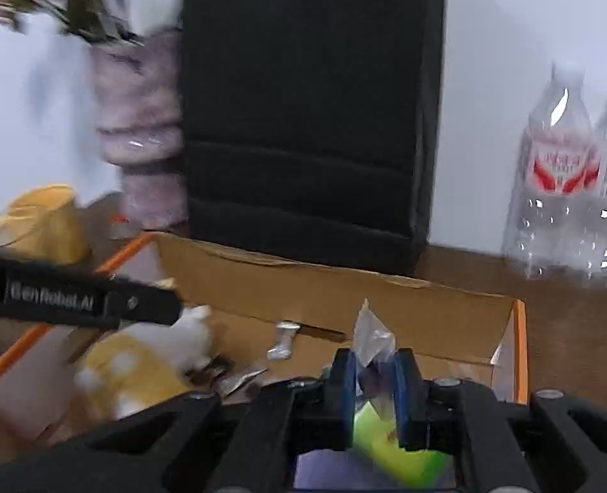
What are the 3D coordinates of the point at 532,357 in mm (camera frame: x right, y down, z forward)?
(192, 95, 360)

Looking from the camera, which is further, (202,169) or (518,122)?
(202,169)

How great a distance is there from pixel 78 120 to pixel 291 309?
54.9 cm

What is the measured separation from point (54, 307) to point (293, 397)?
0.319ft

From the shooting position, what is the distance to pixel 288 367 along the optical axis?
37.0cm

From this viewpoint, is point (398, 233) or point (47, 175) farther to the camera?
point (47, 175)

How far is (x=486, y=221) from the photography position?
0.50 metres

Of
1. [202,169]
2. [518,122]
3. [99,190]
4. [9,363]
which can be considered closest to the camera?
[9,363]

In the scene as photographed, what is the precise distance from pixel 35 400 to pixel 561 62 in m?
0.52

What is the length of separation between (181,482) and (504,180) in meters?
0.48

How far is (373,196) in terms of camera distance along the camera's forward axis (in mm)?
415

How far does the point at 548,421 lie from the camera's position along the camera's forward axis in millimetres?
72

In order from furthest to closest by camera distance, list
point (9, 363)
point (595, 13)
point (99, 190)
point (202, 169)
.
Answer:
point (99, 190), point (202, 169), point (595, 13), point (9, 363)

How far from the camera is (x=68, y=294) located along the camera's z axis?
0.15 meters

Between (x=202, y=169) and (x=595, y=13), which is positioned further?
(x=202, y=169)

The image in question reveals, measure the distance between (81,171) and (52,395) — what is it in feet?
1.75

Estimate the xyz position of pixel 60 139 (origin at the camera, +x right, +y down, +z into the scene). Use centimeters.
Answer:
(-43.5, -18.4, 74.7)

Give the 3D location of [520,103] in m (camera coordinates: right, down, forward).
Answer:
(0.213, -0.144, 0.422)

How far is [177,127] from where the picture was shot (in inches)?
20.90

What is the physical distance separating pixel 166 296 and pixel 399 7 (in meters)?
0.28

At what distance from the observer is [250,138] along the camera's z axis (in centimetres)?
44.5

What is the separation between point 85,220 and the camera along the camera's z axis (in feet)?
2.06

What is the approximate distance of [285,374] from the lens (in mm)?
363
